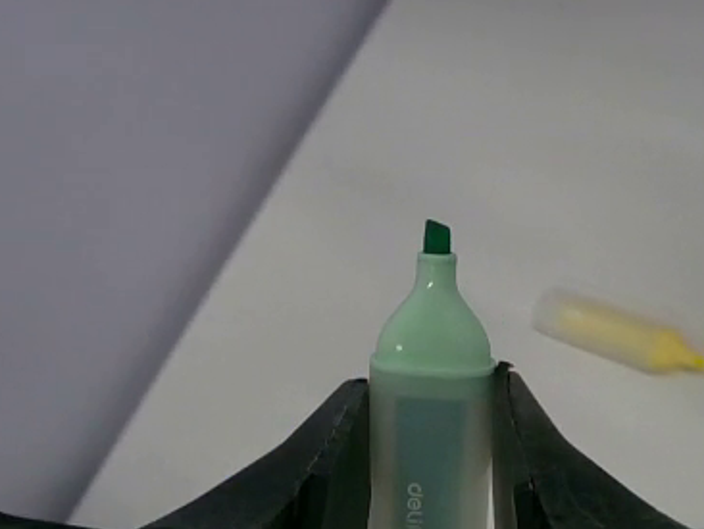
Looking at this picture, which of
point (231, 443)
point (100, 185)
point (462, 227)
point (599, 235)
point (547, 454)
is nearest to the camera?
point (547, 454)

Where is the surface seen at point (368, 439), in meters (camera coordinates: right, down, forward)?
(0.003, 0.030, 0.131)

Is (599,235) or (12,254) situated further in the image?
(12,254)

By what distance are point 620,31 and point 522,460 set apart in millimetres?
455

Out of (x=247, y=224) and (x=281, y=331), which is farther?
(x=247, y=224)

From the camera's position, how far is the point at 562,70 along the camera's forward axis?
1.651 ft

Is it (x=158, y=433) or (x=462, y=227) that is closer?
(x=462, y=227)

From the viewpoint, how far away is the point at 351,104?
63.4 centimetres

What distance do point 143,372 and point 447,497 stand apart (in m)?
0.561

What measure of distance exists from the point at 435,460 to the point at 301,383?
39.7 cm

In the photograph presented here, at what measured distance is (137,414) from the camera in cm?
63.2

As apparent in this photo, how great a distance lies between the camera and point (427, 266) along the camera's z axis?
0.139 m

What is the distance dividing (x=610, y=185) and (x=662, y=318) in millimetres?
95

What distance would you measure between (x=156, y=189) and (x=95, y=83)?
91 mm

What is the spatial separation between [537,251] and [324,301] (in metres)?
0.168

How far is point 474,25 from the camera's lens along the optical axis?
1.907ft

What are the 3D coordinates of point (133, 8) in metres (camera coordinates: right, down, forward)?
(-0.153, -0.181, 0.572)

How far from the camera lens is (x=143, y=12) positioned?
0.576 m

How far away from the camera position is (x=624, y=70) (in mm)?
470

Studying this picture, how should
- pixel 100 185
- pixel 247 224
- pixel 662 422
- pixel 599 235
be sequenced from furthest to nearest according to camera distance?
pixel 247 224 > pixel 100 185 > pixel 599 235 > pixel 662 422

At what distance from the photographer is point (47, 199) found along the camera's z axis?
22.73 inches

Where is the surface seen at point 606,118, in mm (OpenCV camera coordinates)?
(159, -92, 462)

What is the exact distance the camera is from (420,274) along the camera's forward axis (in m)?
0.141
